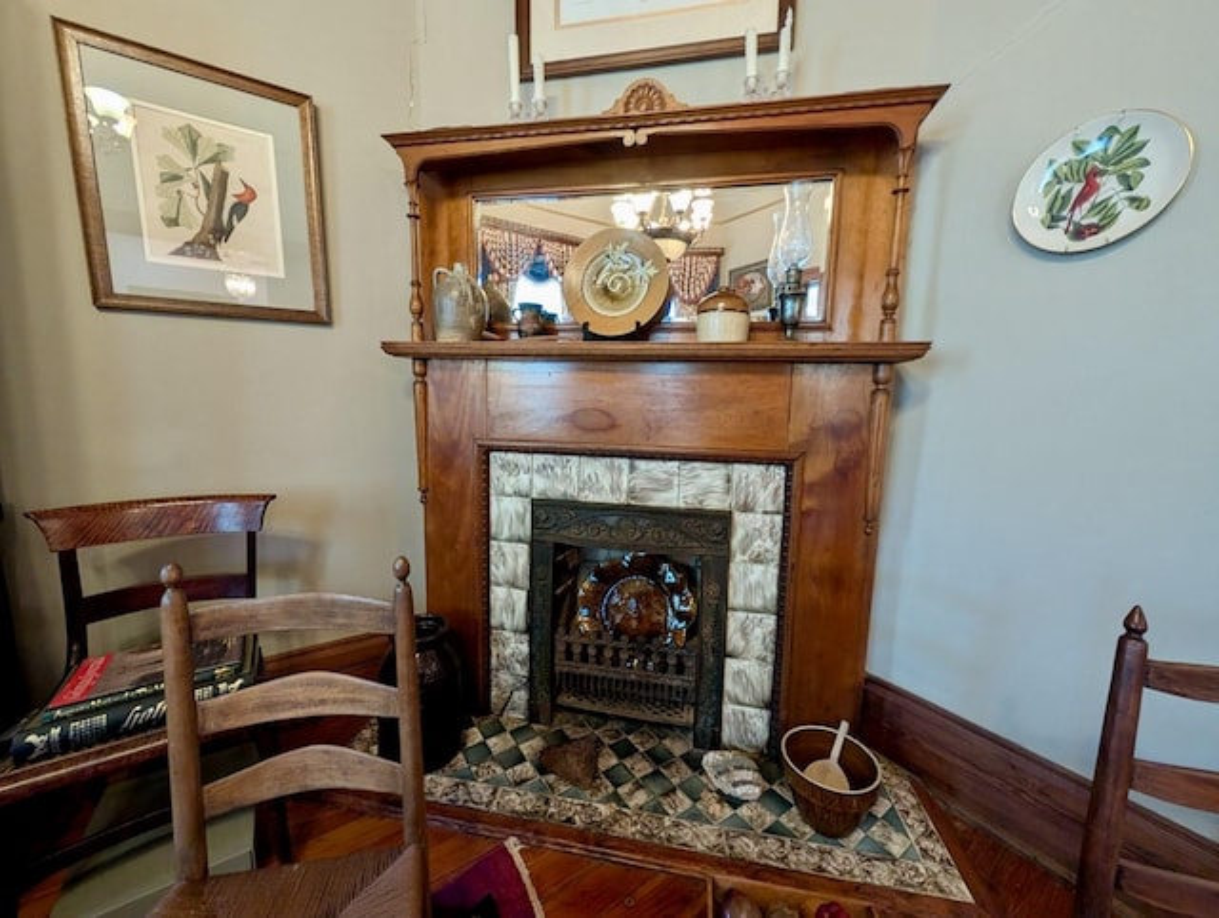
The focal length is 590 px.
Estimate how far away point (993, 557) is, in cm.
155.1
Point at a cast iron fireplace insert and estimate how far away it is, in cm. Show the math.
Location: (621, 656)
Edges: (593, 503), (696, 745)
Size in the image = √((696 − 593)² + (745 − 503)²) = 263 px
Real size ≈ 79.9 cm
Distance from the camera = focal length × real size / size in the image = 590 × 79.9 / 263 = 179.2 cm
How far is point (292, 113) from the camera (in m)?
1.772
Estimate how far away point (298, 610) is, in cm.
105.0
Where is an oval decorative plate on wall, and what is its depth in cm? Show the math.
Location: (1103, 181)
Edges: (1018, 231), (1187, 130)
Size in the image = √((1187 − 1018)² + (231 − 130)²) = 197 px
Real size ≈ 44.9 cm
Distance from the camera = focal length × real size / size in the image = 590 × 44.9 / 197 = 134.5 cm
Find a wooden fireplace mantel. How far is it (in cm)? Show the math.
Location: (679, 372)
Edges: (513, 126), (861, 692)
Size in the image = √((861 − 513)² + (692 − 126)²) = 664 px
Real size ≈ 186.7 cm
Distance from the camera = focal length × real size / size in the image = 590 × 186.7 / 664 = 165.9 cm
